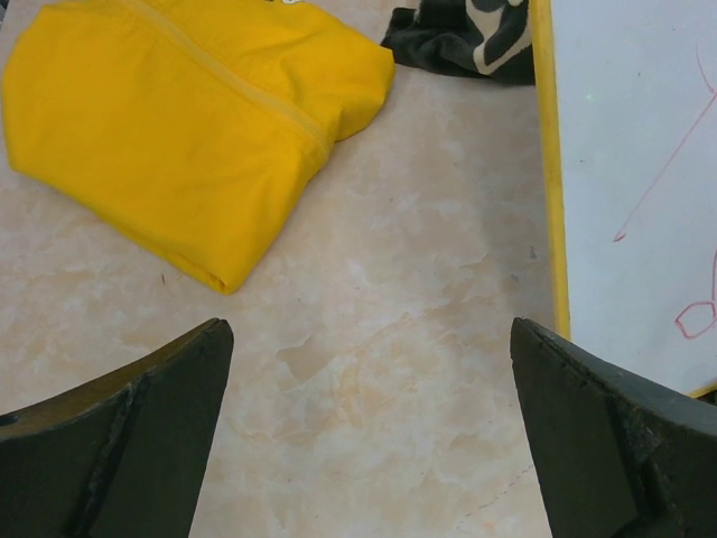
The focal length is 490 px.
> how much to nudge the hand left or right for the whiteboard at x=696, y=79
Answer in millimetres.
132 millimetres right
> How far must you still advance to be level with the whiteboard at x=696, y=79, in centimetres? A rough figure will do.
10 centimetres
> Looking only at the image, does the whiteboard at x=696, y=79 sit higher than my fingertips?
yes
